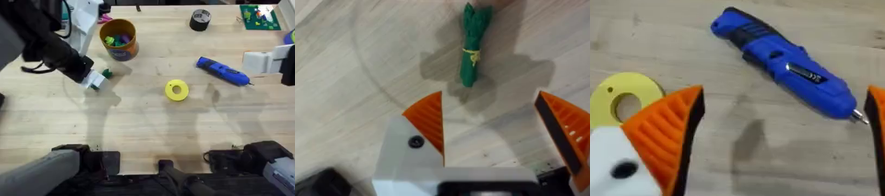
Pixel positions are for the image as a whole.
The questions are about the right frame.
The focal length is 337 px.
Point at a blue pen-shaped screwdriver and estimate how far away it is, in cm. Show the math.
Pixel: (785, 73)
Endpoints: (721, 15), (863, 119)
Size in pixels = √((863 - 721)² + (119 - 15)²) = 176 px
Actual size ≈ 22.5 cm
Depth = focal length · actual size / size in pixels = 337 · 22.5 / 176 = 43.1 cm
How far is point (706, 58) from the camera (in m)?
0.44
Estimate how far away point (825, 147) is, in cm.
42.7
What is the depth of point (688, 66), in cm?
44.0
